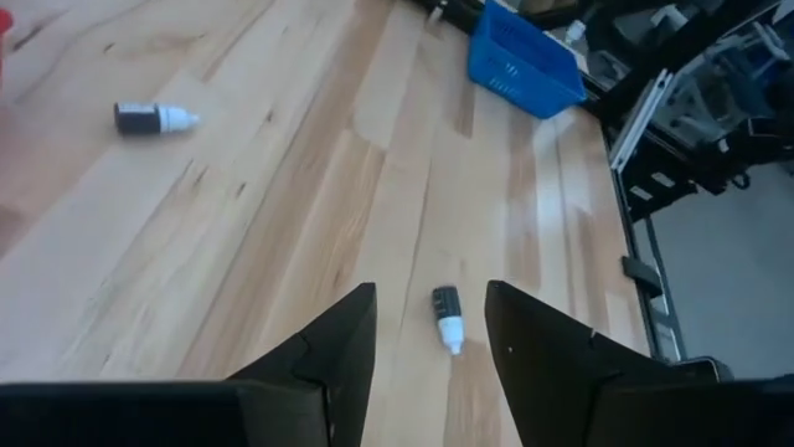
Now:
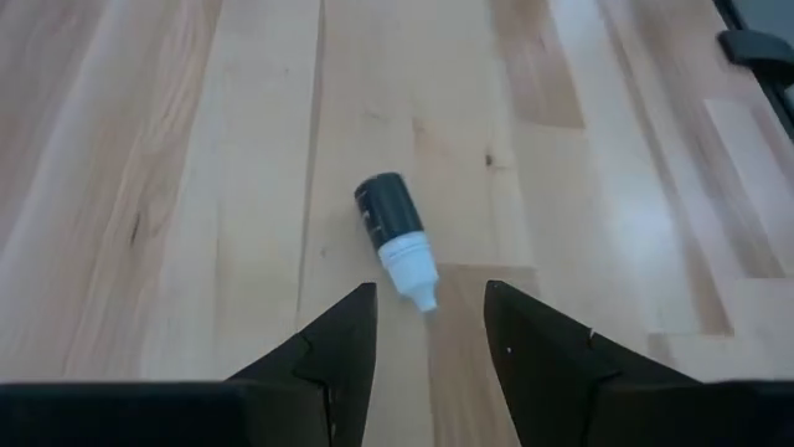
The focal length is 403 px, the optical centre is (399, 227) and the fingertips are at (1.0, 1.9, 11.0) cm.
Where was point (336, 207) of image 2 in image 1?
[421, 295]
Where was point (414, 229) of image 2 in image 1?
[457, 314]
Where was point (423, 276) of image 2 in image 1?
[456, 337]
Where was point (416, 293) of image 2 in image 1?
[451, 345]
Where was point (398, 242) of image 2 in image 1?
[449, 319]
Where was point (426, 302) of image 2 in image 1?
[455, 350]
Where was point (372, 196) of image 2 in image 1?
[442, 295]
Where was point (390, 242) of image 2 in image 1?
[445, 318]
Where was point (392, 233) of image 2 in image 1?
[447, 314]
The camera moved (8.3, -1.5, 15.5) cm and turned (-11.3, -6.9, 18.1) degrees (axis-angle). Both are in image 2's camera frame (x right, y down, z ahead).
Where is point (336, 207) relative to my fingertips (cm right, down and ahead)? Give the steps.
In image 1: (421, 295)
Lens distortion: small
With the camera's turn undone = (421, 295) rotated by (11.3, 6.9, -18.1) degrees = (477, 199)
Shift in x = 477 - 336 = 141 px
Pixels from centre = 477 - 399 = 78 px
Depth = (focal length · move right - pixels from centre · move ahead) / shift = (403 · 8.3 - 78 · 15.5) / 141 = (3344.9 - 1209) / 141 = 2135.9 / 141 = 15.1 cm
Right of the camera = (x - centre x) · depth / focal length = (336 - 399) · 15.1 / 403 = -2.4 cm
Down from the camera = (y - centre y) · depth / focal length = (207 - 227) · 15.1 / 403 = -0.7 cm
From the fingertips = (right, down, depth) - fingertips = (-2.4, -0.7, 15.1) - (1.0, 1.9, 11.0) = (-3.4, -2.6, 4.1) cm
Between the fingers? no
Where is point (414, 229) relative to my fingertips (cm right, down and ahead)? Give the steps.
In image 1: (457, 314)
Lens distortion: small
With the camera's turn undone = (457, 314) rotated by (11.3, 6.9, -18.1) degrees = (518, 206)
Shift in x = 518 - 414 = 104 px
Pixels from centre = 518 - 399 = 119 px
Depth = (focal length · move right - pixels from centre · move ahead) / shift = (403 · 8.3 - 119 · 15.5) / 104 = (3344.9 - 1844.5) / 104 = 1500.4 / 104 = 14.4 cm
Right of the camera = (x - centre x) · depth / focal length = (414 - 399) · 14.4 / 403 = 0.5 cm
Down from the camera = (y - centre y) · depth / focal length = (229 - 227) · 14.4 / 403 = 0.1 cm
From the fingertips = (right, down, depth) - fingertips = (0.5, 0.1, 14.4) - (1.0, 1.9, 11.0) = (-0.5, -1.8, 3.4) cm
Between the fingers? no
